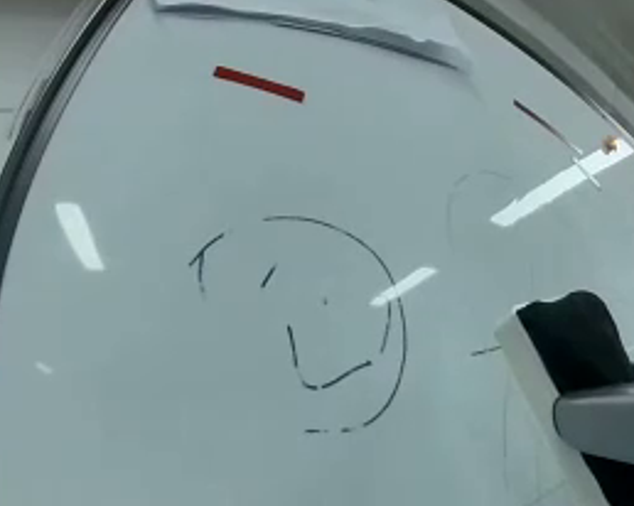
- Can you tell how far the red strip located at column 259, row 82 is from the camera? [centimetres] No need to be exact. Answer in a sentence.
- The red strip located at column 259, row 82 lies at roughly 29 centimeters from the camera.
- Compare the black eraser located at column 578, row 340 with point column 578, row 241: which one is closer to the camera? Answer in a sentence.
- Comparing how far the black eraser located at column 578, row 340 and point column 578, row 241 are from the camera, the nearer is the black eraser located at column 578, row 340.
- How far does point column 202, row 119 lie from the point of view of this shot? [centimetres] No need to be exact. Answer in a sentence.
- Relative to the camera, point column 202, row 119 sits at a depth of 26 centimeters.
